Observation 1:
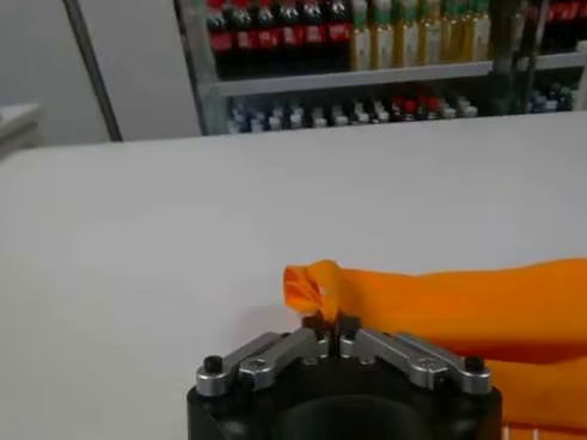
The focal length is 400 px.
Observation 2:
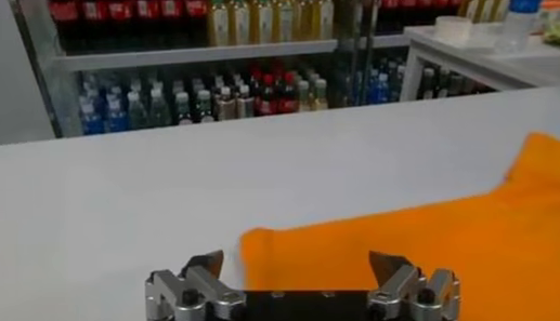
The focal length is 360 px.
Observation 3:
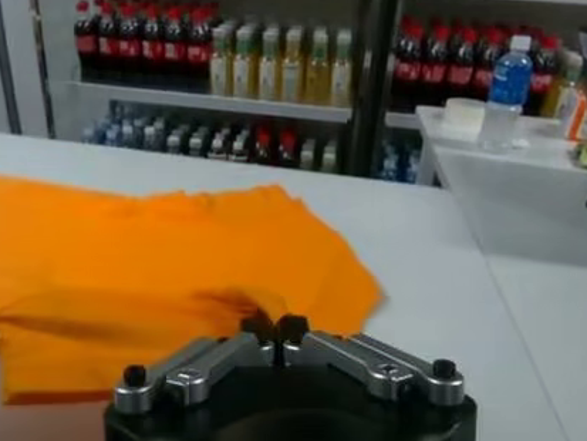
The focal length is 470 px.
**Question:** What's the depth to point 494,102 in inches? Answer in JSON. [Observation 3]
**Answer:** {"value_in": 34.4}

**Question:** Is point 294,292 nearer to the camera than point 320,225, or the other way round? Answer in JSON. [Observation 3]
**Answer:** {"value": "point 294,292"}

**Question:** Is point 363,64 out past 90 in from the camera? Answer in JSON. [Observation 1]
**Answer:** {"value": false}

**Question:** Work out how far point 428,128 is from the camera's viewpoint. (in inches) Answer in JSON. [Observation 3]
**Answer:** {"value_in": 40.8}

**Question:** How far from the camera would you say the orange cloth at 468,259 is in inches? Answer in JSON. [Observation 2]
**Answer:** {"value_in": 11.5}

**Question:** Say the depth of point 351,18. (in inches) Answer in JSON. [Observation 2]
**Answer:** {"value_in": 45.6}

